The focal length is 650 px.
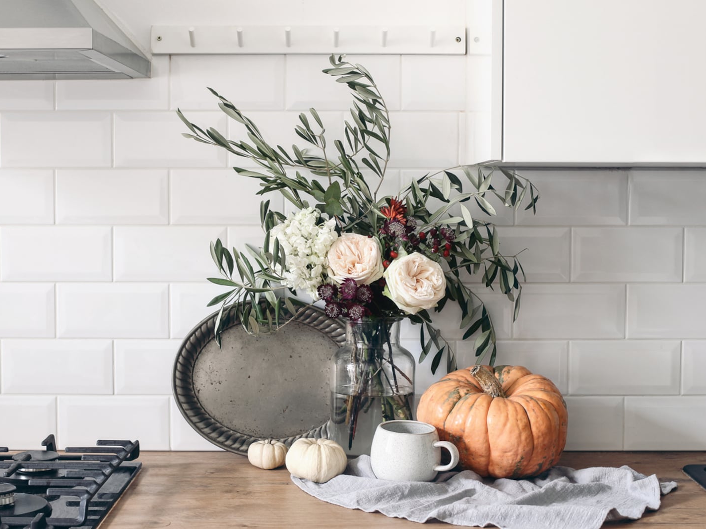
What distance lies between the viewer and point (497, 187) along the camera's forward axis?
129cm

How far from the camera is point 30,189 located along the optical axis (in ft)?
4.22

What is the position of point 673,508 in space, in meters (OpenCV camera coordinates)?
(0.49, 0.37, 1.00)

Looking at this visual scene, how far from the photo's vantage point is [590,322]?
4.30ft

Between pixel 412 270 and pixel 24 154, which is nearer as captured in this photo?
pixel 412 270

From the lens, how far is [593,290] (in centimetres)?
131

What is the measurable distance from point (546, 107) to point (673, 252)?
1.72 ft

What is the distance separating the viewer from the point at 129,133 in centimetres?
128

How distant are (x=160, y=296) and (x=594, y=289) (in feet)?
2.84

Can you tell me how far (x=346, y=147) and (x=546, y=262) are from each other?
1.51 ft

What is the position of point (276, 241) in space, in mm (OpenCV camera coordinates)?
(-130, -39, 1105)

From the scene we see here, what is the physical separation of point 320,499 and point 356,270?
36cm

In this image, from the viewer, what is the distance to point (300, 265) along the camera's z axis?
1.08 metres

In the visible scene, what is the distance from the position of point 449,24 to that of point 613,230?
0.53 meters

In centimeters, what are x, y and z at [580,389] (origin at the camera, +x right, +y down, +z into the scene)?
(46, 25, 132)

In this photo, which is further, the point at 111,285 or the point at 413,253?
the point at 111,285

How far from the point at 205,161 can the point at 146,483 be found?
60 cm

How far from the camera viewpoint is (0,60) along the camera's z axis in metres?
1.12

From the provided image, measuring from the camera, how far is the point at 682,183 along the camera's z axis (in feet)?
4.29

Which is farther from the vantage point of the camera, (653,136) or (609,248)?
(609,248)

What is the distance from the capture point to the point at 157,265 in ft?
4.24
